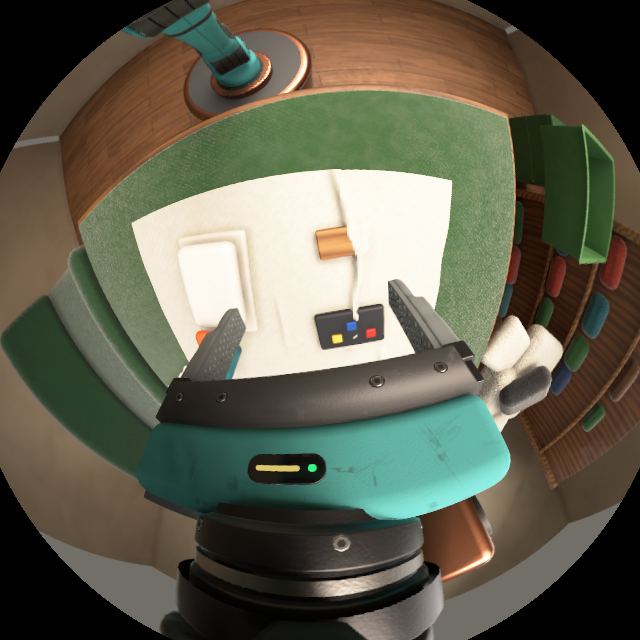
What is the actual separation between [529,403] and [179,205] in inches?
70.78

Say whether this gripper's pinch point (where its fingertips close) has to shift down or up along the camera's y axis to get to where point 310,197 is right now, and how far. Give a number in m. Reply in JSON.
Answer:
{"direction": "up", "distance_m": 0.295}

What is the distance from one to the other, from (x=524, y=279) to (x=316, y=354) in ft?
5.73

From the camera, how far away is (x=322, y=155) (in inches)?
16.03

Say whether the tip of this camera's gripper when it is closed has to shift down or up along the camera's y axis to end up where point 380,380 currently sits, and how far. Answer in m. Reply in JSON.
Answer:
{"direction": "down", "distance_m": 0.028}

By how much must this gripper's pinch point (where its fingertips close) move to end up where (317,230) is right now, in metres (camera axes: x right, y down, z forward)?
(-0.001, -0.218, 0.357)

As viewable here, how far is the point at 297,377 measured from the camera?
0.216 feet

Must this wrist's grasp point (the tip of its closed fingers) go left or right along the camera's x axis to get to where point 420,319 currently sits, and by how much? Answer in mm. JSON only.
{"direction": "right", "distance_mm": 56}

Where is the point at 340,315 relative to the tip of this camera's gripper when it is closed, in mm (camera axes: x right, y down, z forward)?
(67, -3, 485)

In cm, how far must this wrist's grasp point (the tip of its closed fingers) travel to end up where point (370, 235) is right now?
44.4

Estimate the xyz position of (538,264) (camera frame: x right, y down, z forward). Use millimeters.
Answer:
(1606, -408, 924)

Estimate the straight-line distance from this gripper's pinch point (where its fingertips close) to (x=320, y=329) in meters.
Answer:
0.51

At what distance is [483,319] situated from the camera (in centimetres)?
69.3

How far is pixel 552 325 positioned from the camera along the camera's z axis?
0.86 m

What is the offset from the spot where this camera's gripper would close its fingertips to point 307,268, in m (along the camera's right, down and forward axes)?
(-0.029, -0.132, 0.426)

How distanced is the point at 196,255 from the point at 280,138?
1.185ft

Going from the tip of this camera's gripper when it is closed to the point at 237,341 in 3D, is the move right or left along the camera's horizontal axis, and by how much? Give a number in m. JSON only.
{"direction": "left", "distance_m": 0.053}

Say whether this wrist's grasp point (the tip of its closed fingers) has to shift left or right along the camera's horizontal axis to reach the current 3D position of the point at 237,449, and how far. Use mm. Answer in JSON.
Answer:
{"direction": "left", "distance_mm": 16}

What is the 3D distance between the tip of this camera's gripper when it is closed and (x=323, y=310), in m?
0.50

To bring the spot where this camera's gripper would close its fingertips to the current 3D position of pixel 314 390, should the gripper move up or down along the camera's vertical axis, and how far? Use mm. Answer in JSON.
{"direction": "down", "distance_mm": 31}
